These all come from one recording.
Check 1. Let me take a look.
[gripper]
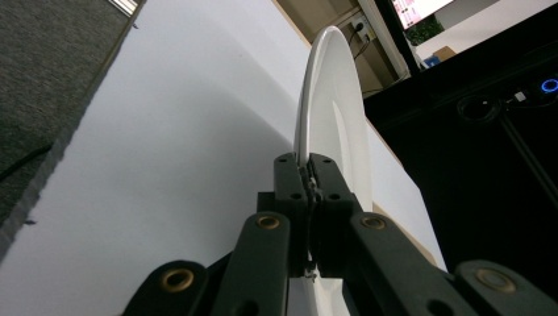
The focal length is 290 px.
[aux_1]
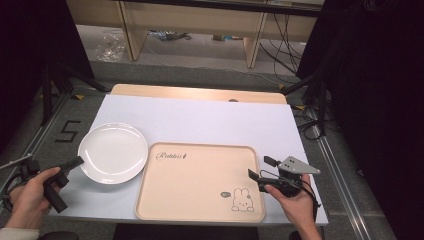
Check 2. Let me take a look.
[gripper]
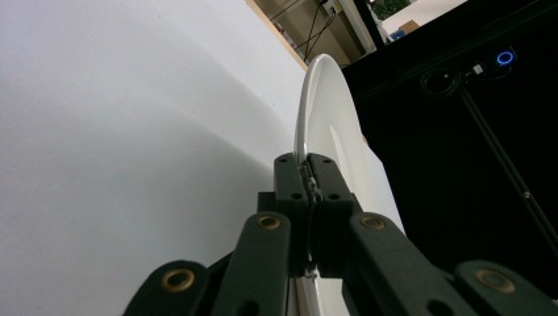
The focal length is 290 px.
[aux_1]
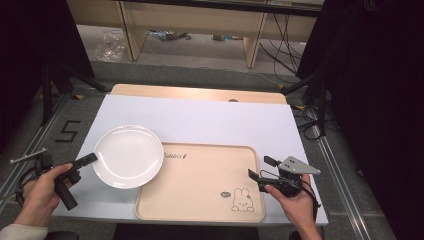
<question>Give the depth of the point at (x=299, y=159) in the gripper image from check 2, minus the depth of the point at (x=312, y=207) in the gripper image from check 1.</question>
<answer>48mm</answer>
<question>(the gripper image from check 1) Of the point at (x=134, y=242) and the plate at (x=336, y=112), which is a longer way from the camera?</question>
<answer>the plate at (x=336, y=112)</answer>
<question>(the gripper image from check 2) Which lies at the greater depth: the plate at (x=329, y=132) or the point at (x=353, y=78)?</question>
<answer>the point at (x=353, y=78)</answer>
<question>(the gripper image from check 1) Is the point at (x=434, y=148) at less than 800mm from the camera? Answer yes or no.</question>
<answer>no</answer>
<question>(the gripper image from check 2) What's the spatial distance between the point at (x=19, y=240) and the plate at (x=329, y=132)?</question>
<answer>~198mm</answer>
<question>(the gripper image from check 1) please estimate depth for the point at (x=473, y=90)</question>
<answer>~1233mm</answer>
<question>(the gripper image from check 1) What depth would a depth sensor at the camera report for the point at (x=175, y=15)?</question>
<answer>~204mm</answer>
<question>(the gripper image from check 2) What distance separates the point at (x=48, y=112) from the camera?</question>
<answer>~129mm</answer>
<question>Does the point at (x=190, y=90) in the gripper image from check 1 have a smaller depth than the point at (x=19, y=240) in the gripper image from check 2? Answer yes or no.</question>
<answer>no</answer>
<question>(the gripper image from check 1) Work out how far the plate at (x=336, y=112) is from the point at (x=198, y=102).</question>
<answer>~114mm</answer>
